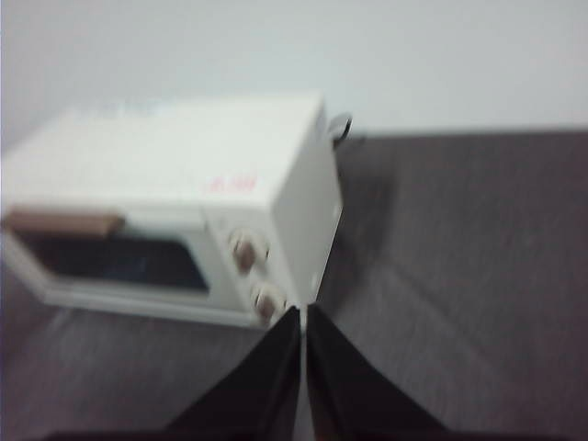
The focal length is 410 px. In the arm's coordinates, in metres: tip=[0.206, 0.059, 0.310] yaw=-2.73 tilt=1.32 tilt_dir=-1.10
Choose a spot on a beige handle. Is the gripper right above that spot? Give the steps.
Beige handle: at (23, 220)
Going straight down, the gripper lands: below the picture
Gap right in the picture ≈ -0.281 m
Gap up in the picture ≈ 0.229 m
Picture right, in the arm's axes = (cos(yaw), sin(yaw)) = (cos(-2.73), sin(-2.73)) = (-0.916, -0.400)
Picture up, in the arm's axes = (-sin(yaw), cos(yaw)) = (0.400, -0.916)
Move = gap right × picture right + gap up × picture up = -0.281 × (-0.916, -0.400) + 0.229 × (0.400, -0.916) = (0.349, -0.097) m
New position = tip + move = (0.206, 0.059) + (0.349, -0.097) = (0.555, -0.038) m
Length of the move = √(0.349² + (-0.097)²) = 0.362 m
Lined up (within 0.02 m)? 0.362 ≥ 0.02, so no
